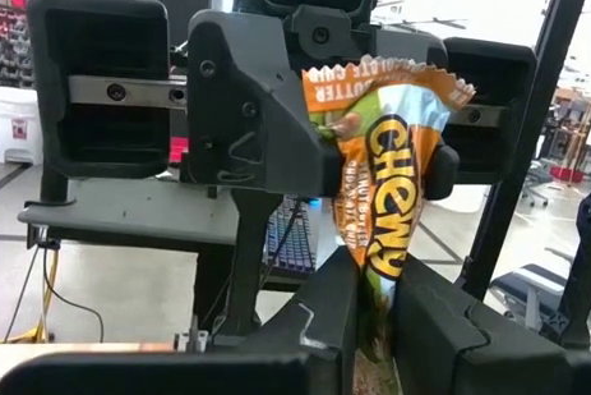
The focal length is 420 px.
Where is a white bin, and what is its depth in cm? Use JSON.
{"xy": [13, 102], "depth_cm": 322.8}
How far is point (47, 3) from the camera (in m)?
0.12
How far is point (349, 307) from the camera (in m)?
0.07
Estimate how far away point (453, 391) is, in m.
0.06
